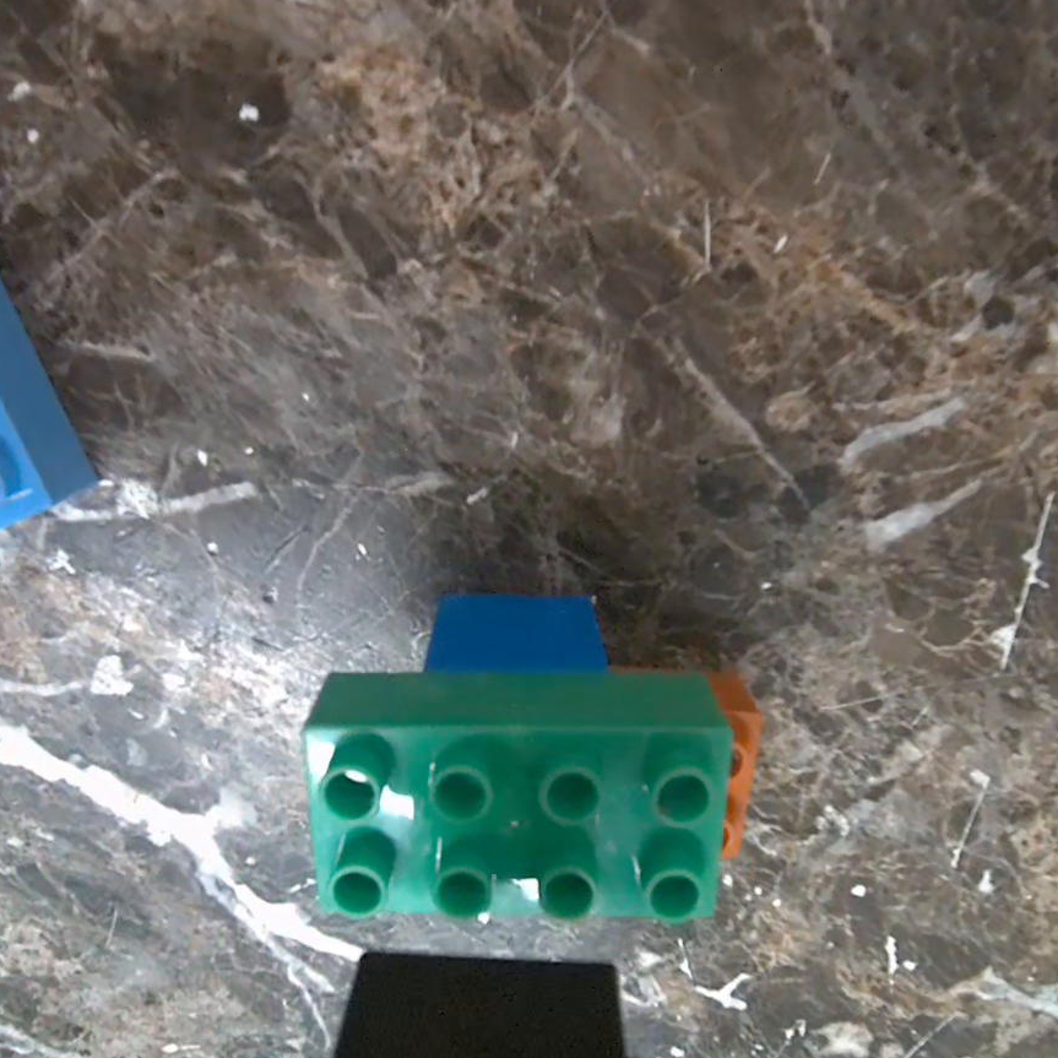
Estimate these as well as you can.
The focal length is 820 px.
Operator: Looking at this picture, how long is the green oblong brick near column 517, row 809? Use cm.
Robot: Roughly 6.2 cm.
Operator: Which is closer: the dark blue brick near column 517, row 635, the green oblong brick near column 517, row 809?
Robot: The green oblong brick.
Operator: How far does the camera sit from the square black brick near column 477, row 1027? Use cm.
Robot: Roughly 9.1 cm.
